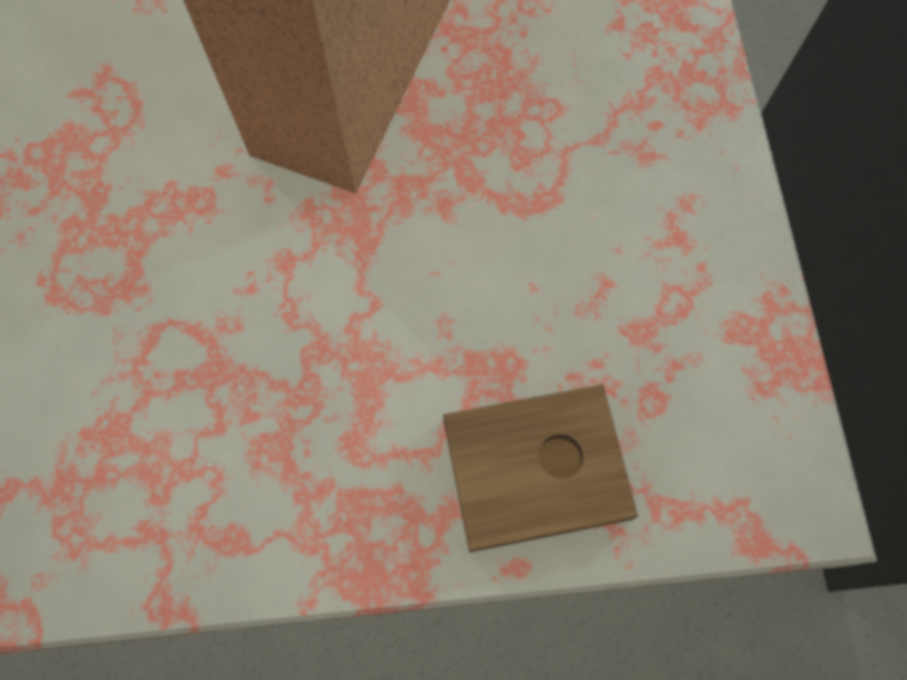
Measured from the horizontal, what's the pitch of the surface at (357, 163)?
90°
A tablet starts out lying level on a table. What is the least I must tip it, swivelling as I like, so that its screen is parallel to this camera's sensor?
19°
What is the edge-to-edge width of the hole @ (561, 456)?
2 cm
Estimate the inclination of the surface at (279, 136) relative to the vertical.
0°
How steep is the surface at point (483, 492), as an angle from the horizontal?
0°
